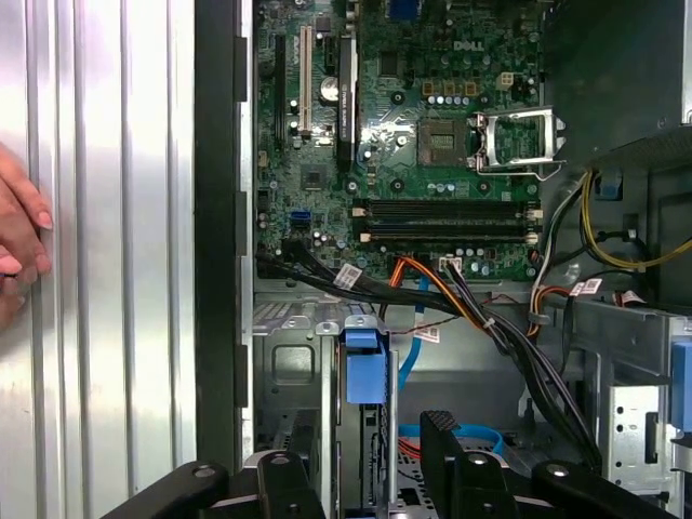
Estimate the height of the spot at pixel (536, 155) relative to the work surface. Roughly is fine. 2 cm.
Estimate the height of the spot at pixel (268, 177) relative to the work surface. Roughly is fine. 2 cm.
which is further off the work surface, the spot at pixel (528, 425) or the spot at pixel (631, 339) The spot at pixel (631, 339).
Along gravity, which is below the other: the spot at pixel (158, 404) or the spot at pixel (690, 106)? The spot at pixel (158, 404).
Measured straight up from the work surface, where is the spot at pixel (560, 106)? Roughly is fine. 4 cm.
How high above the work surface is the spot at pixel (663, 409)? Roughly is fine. 16 cm.
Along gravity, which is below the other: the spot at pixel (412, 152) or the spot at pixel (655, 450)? The spot at pixel (412, 152).
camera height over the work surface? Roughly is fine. 39 cm.
